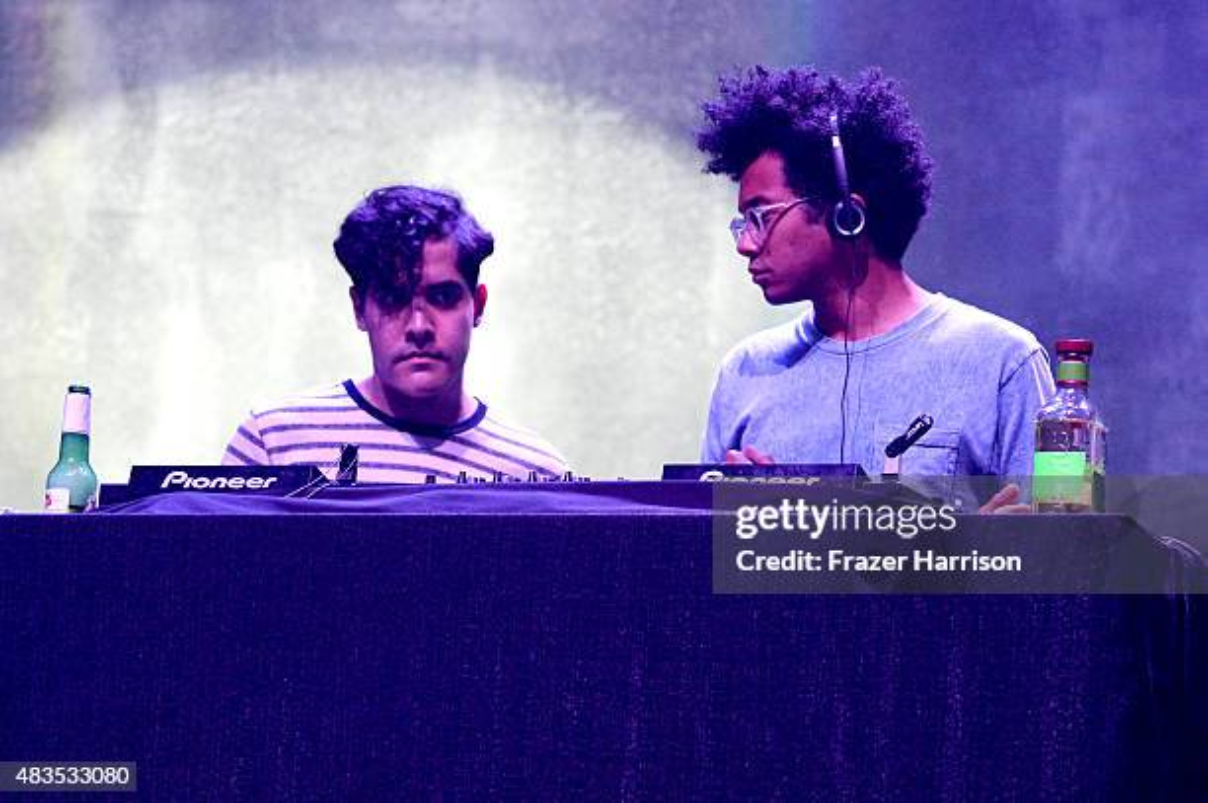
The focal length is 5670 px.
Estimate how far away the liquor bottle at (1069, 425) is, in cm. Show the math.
Edges: (1077, 339), (1066, 511)
Physical span ~ 25.6 cm
Span in the image = sqrt((1077 - 1066)**2 + (511 - 339)**2) = 172 px
Depth = focal length * physical span / span in the image = 5670 * 25.6 / 172 = 843.9 cm
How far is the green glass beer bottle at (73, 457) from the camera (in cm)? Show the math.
Edges: (78, 384), (70, 511)
Physical span ~ 19.5 cm
Span in the image = sqrt((78 - 70)**2 + (511 - 384)**2) = 127 px
Depth = focal length * physical span / span in the image = 5670 * 19.5 / 127 = 870.6 cm
